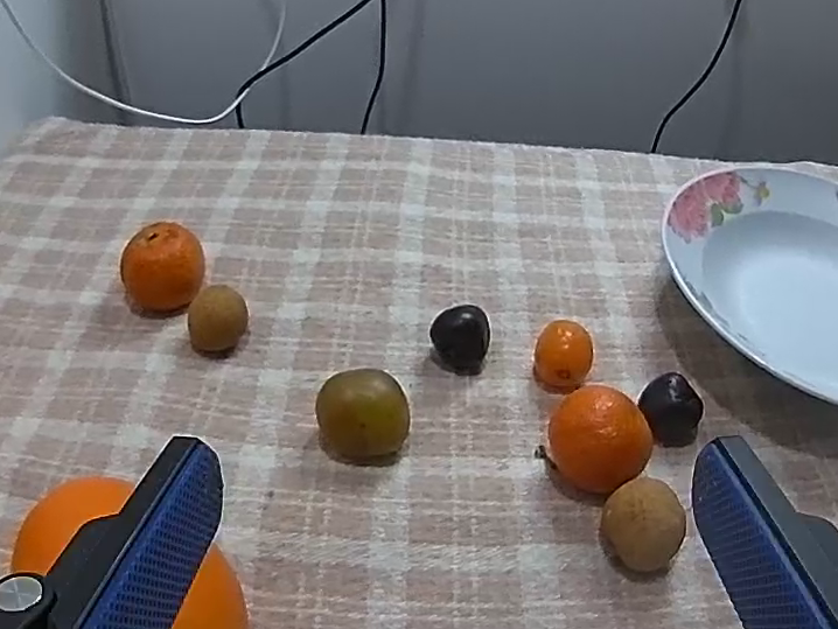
**Question:** For a person standing opposite the camera and facing it, which side of the small brown fruit at (643, 518) is the greenish-brown round fruit at (364, 418) on from their point of view, left or right?
**Answer:** right

**Question:** Suppose the small brown fruit at (643, 518) is dragged straight away from the greenish-brown round fruit at (364, 418). Which way does it move in the camera's view, right or left?
**Answer:** right

